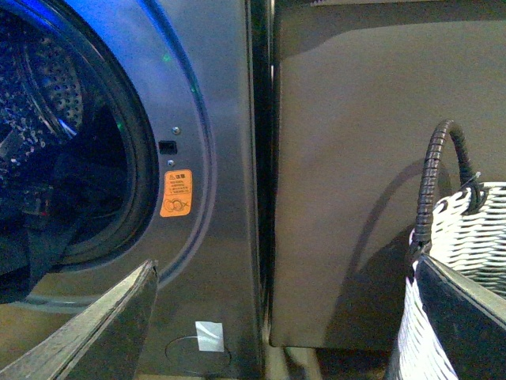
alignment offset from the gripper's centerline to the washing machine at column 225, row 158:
3.7 cm to the left, 6.2 cm down
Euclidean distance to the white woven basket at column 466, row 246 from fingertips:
35.6 cm
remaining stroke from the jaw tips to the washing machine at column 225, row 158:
22.5 cm
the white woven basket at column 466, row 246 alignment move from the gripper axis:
23.8 cm to the right, 16.4 cm down
